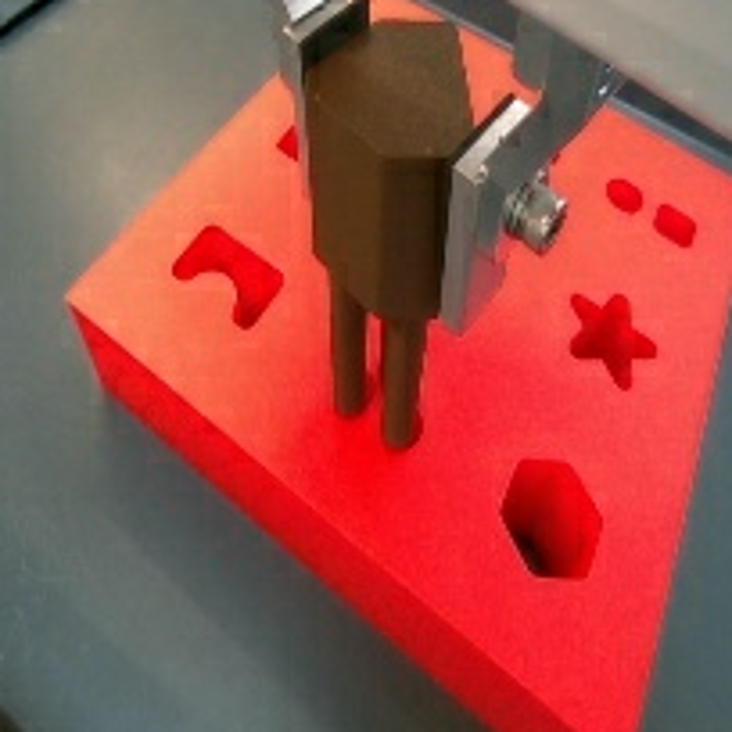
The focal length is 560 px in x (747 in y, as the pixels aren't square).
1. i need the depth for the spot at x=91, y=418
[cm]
24.8 cm.
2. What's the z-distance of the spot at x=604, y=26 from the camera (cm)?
6.8 cm.
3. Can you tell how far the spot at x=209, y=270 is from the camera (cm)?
24.5 cm.
